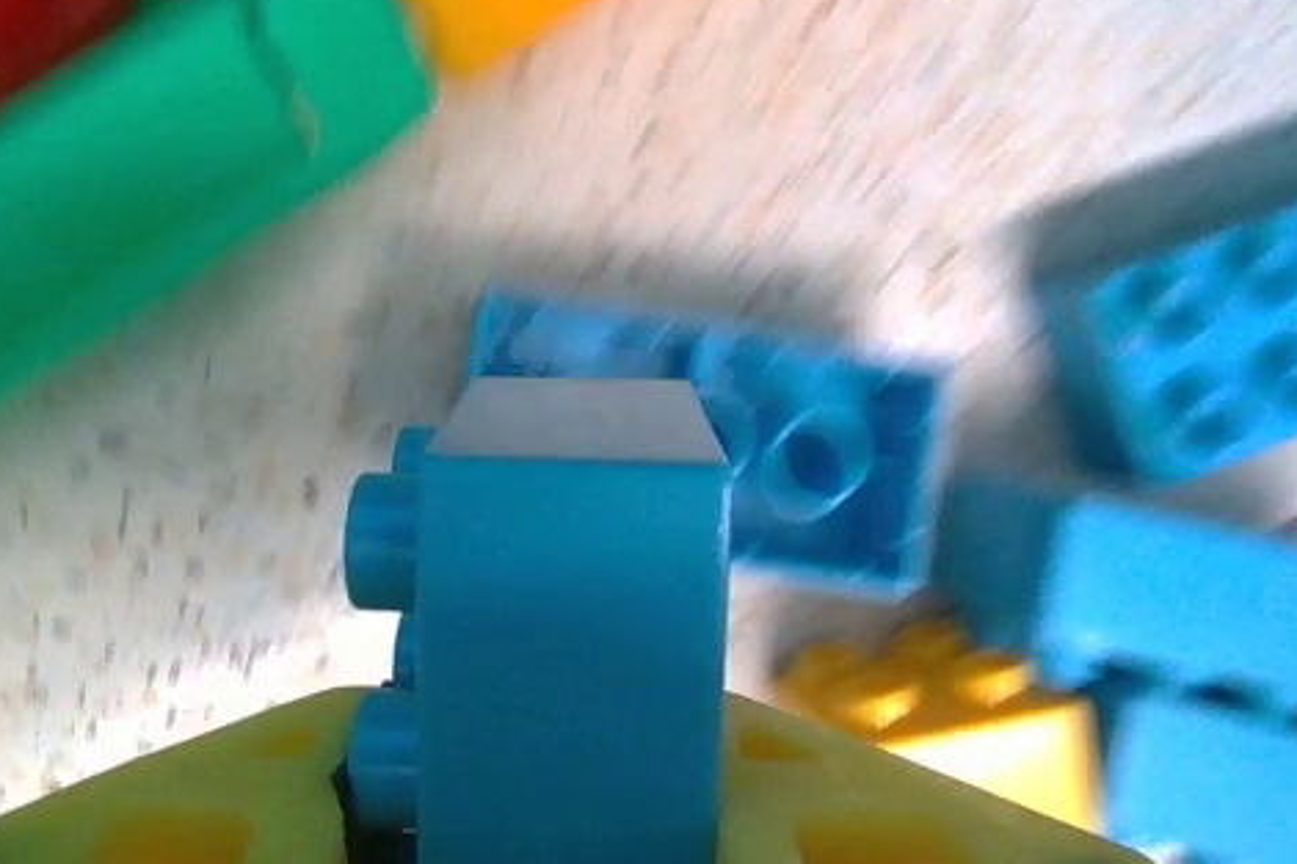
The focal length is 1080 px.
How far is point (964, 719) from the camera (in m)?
0.138
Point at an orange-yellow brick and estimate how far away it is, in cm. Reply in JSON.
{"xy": [964, 713], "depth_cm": 13.9}
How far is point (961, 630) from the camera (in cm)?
15.8
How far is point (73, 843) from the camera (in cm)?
6.5
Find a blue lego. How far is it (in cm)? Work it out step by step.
Pixel: (1226, 343)
Edge pixels: (1211, 235), (1277, 443)
Apparent size = √((1277 - 1211)² + (443 - 235)²) = 218 px
True size ≈ 3.1 cm
Depth = focal length × true size / apparent size = 1080 × 3.1 / 218 = 15.4 cm
